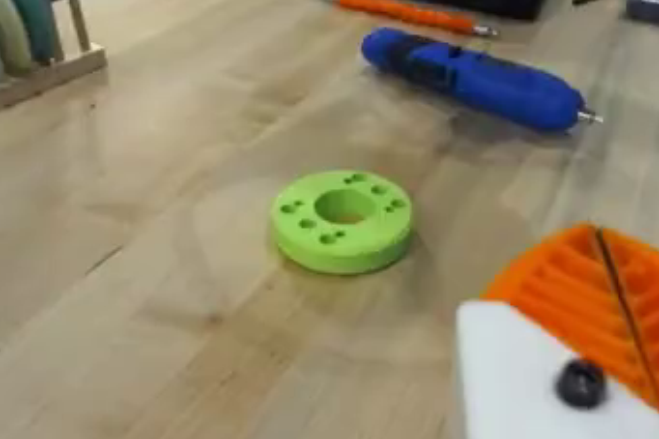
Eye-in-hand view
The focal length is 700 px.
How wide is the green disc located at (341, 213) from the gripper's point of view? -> 8.5cm
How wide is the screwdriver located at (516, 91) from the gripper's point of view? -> 4.3cm
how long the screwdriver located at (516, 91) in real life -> 22.2cm
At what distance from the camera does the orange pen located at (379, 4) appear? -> 75.9cm
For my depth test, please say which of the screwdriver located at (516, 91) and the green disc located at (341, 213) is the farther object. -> the screwdriver
